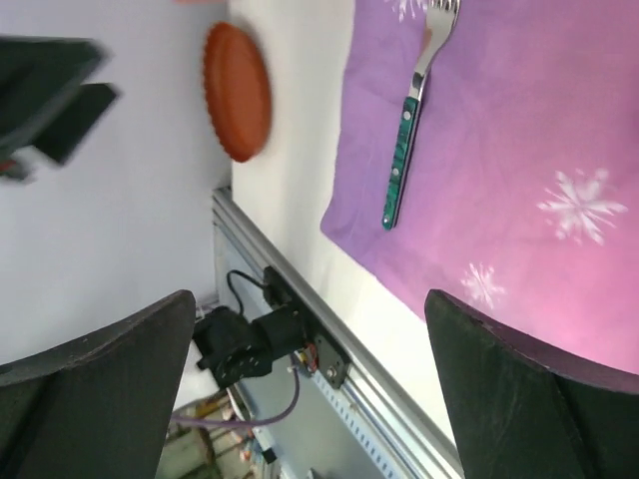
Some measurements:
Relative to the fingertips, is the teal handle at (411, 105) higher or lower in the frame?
The teal handle at (411, 105) is higher in the frame.

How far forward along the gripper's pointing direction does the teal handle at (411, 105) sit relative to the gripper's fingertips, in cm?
17.5 centimetres ahead.

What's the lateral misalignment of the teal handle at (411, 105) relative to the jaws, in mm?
Roughly 70 millimetres right for the teal handle at (411, 105).

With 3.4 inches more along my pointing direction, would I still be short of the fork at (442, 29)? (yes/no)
yes

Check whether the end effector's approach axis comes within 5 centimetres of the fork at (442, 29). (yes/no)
no

